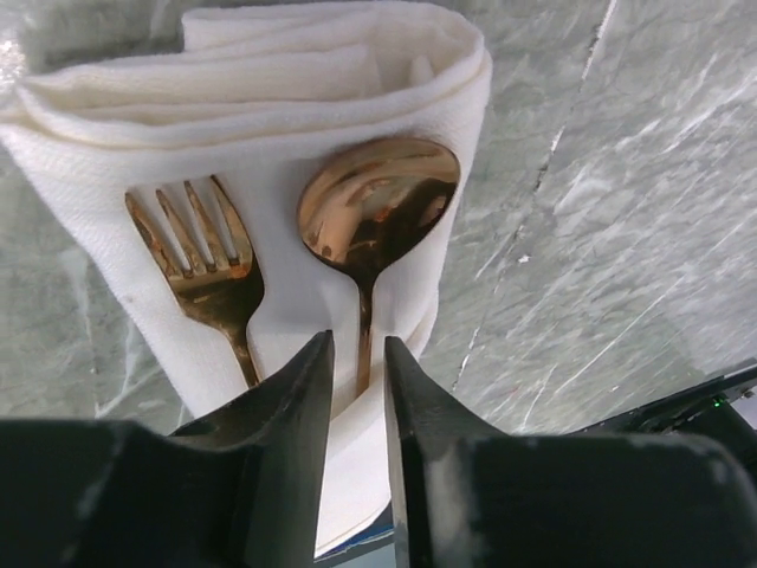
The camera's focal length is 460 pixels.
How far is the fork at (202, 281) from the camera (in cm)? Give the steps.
Real size: about 2.4 cm
Opposite edges: (175, 297), (253, 254)
Apparent size = sqrt((253 - 175)^2 + (297 - 254)^2) = 89 px
Depth = focal length * real size / apparent size = 460 * 2.4 / 89 = 12.4 cm
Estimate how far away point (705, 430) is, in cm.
48.8
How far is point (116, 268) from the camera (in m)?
0.110
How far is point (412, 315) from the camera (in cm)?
15.4
